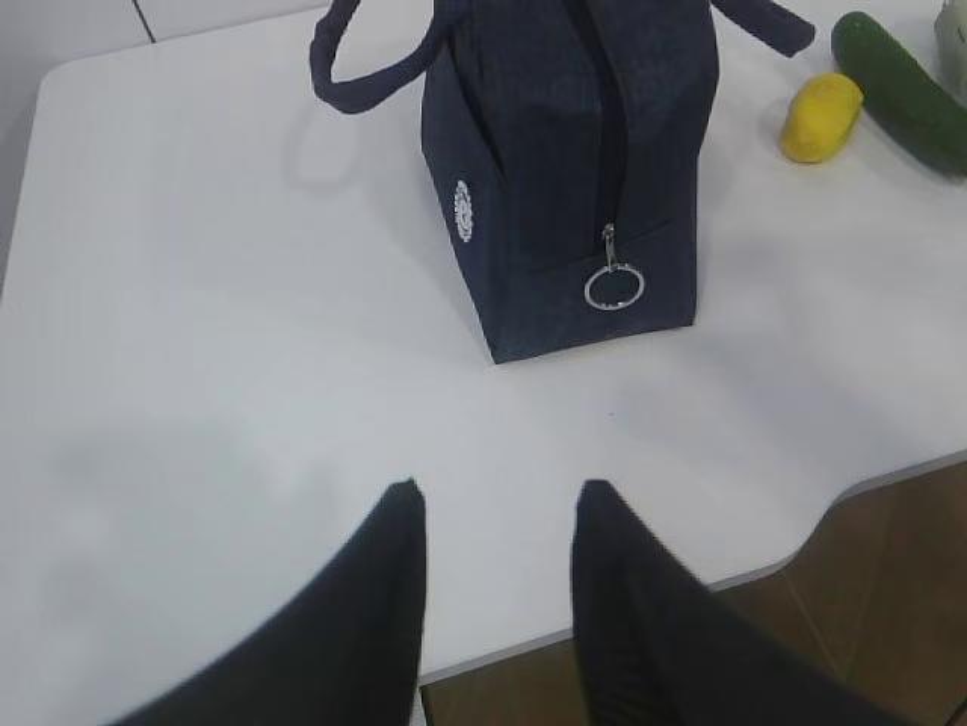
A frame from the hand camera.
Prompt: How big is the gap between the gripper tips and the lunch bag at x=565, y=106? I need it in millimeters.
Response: ~224mm

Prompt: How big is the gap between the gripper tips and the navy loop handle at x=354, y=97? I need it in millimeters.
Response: ~301mm

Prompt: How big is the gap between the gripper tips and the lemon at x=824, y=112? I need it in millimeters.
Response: ~442mm

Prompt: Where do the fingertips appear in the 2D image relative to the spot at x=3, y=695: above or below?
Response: above

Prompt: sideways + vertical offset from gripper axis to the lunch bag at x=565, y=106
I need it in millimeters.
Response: right by 29mm; up by 55mm

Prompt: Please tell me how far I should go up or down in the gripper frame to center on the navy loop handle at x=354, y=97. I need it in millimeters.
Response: up by 55mm

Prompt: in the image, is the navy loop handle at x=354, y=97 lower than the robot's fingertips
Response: no

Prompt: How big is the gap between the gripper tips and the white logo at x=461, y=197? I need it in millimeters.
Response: ~304mm

